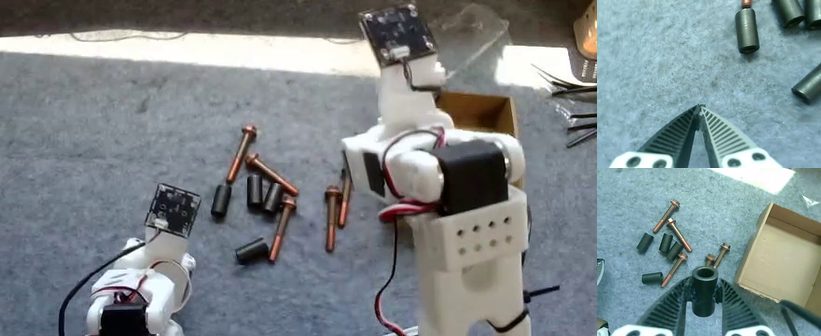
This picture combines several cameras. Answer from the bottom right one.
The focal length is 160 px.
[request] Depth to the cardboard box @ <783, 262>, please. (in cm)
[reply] About 31.0 centimetres.
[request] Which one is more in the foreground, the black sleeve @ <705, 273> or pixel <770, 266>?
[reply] The black sleeve @ <705, 273>.
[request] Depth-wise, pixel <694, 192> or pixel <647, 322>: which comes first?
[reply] Pixel <647, 322>.
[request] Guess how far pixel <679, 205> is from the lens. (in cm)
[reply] About 32.2 centimetres.
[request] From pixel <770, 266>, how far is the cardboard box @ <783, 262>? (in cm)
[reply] About 2.6 centimetres.
